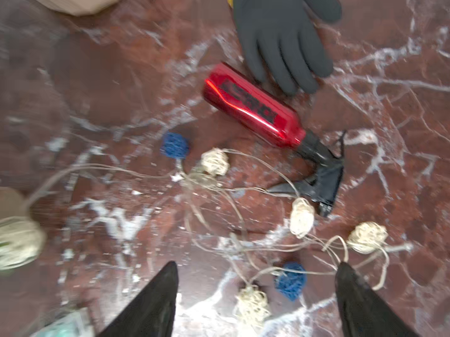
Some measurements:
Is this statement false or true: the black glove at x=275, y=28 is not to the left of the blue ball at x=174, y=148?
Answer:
True.
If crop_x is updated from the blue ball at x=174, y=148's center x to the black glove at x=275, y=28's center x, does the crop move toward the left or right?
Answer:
Right.
